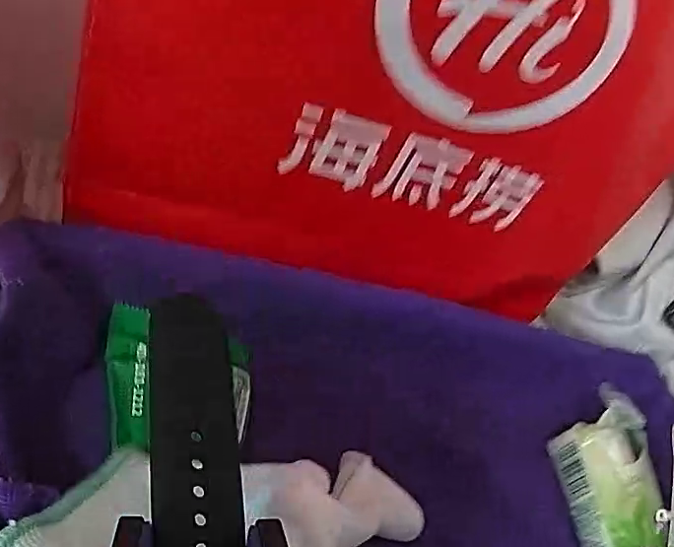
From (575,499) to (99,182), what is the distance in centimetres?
23.9

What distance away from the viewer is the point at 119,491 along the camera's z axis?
0.13 m

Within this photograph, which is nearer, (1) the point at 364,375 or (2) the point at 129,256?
(2) the point at 129,256

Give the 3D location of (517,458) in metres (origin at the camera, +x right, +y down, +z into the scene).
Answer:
(0.085, 0.079, 0.258)

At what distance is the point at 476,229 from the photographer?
0.751ft

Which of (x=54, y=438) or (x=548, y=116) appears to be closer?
(x=54, y=438)

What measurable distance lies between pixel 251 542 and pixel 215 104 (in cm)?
12.2

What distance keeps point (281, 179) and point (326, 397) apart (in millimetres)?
87

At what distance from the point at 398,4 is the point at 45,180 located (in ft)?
0.47

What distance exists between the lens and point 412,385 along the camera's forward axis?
25.3 centimetres

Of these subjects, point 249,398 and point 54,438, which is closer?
point 54,438

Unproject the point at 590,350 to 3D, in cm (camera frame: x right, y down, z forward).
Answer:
(13.0, 3.3, 28.9)

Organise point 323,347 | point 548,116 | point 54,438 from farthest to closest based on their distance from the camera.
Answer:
point 323,347
point 548,116
point 54,438

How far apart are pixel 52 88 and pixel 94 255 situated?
0.289 feet

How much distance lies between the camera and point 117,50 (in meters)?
0.15

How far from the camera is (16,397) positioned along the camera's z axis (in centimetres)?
14.6

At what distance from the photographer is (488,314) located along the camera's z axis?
10.28 inches

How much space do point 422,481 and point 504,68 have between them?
0.15 metres

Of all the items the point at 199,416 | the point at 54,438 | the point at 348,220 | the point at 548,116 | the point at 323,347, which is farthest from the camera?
the point at 323,347

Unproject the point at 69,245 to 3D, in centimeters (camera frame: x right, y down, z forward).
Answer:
(-8.6, -1.1, 18.5)

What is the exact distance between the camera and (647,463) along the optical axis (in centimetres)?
26.8

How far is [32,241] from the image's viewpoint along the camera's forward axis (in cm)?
17.0

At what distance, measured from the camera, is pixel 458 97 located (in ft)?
0.60
